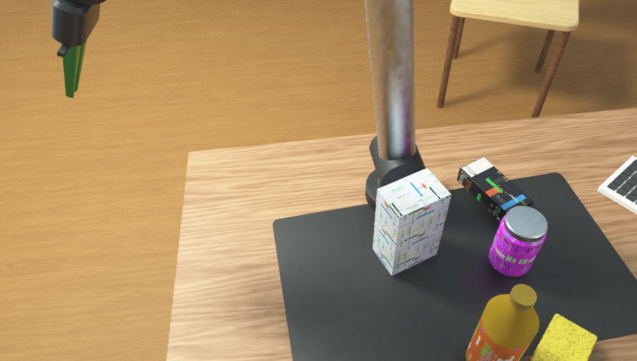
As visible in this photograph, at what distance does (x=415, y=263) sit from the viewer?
2.881 feet

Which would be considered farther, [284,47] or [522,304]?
[284,47]

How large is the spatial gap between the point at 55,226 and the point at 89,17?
4.546 feet

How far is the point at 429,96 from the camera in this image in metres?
2.17

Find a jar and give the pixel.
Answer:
(517, 241)

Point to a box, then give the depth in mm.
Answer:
(492,188), 947 mm

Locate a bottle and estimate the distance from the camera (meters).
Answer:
[505,327], 0.633 meters

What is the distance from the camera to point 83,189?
1.88 meters

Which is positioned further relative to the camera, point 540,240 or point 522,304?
point 540,240

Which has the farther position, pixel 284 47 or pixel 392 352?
pixel 284 47

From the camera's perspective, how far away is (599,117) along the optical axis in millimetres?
1125

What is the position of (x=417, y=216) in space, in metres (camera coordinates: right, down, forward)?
(0.154, 0.057, 0.766)

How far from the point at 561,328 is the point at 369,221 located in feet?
1.20

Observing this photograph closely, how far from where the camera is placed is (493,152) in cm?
106.4

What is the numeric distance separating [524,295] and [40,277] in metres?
1.56

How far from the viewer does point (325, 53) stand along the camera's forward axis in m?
2.43

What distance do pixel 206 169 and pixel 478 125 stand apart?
0.62m

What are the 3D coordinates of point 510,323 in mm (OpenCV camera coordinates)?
(245, 182, 629)

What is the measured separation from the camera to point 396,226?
0.76m

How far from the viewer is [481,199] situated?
0.96 meters
